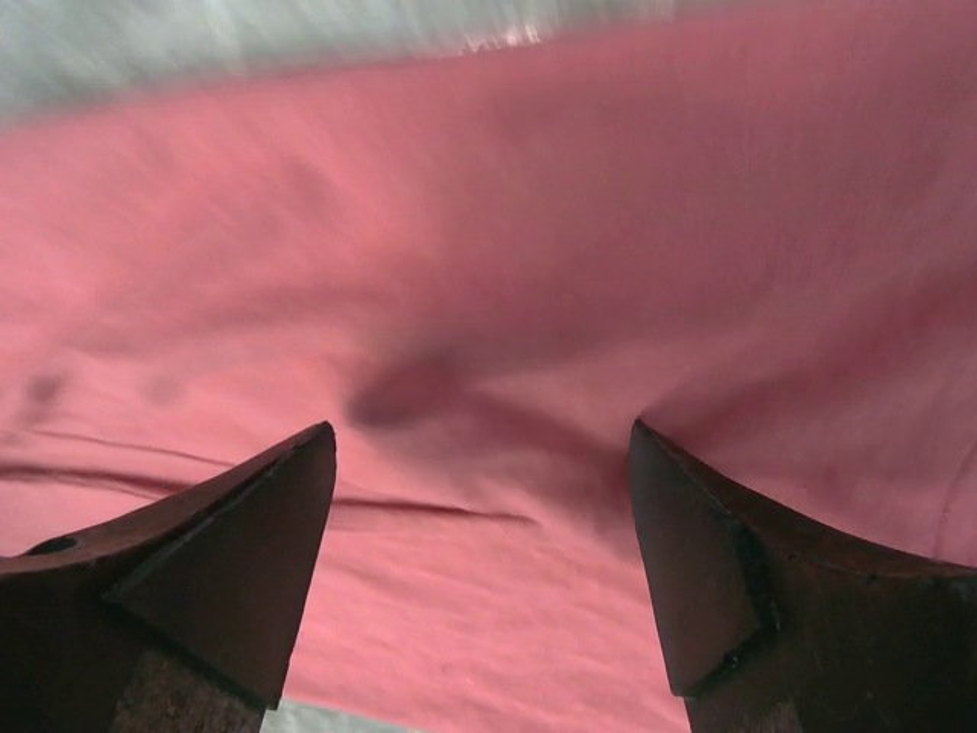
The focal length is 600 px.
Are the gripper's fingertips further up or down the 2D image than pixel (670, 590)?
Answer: up
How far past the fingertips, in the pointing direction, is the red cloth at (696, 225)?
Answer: 17mm
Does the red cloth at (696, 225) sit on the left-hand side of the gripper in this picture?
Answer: no
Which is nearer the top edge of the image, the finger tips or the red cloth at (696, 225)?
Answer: the red cloth at (696, 225)
